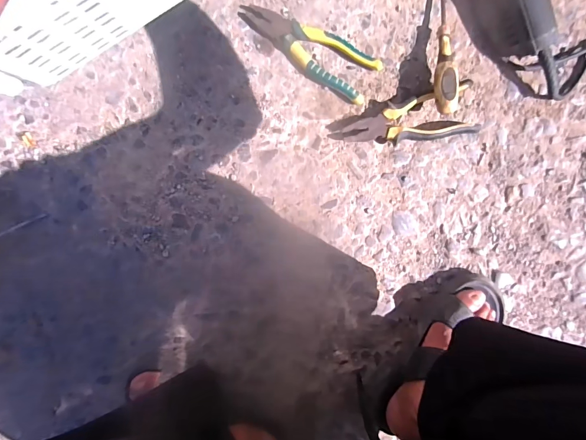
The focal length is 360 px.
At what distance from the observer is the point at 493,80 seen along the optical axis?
519 millimetres

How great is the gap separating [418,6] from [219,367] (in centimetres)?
62.6

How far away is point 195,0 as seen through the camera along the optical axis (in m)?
0.502

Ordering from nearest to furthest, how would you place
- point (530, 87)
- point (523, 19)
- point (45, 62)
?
point (45, 62), point (523, 19), point (530, 87)

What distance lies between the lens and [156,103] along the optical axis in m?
0.525

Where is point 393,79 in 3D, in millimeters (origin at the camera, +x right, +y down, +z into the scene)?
(146, -204, 516)

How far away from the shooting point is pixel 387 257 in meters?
0.561

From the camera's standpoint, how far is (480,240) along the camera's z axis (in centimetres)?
55.9

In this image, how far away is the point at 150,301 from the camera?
1.864ft

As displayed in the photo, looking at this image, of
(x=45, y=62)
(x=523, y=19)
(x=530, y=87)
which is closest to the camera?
(x=45, y=62)

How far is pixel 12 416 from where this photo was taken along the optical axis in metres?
0.609

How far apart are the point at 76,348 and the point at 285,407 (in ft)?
1.158

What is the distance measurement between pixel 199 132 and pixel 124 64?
5.49 inches

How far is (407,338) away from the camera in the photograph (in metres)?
0.569

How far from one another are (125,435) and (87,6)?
40.9 cm

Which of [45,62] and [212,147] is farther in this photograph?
[212,147]

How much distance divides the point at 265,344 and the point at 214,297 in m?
0.113

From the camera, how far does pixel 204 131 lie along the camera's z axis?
20.80 inches

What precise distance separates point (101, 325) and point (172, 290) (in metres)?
0.128

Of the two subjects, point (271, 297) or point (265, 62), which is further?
point (271, 297)

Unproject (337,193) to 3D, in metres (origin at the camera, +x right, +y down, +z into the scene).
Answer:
(0.067, -0.040, 0.539)

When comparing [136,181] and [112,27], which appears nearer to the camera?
[112,27]

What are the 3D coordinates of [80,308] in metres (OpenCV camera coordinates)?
(-0.335, 0.139, 0.566)
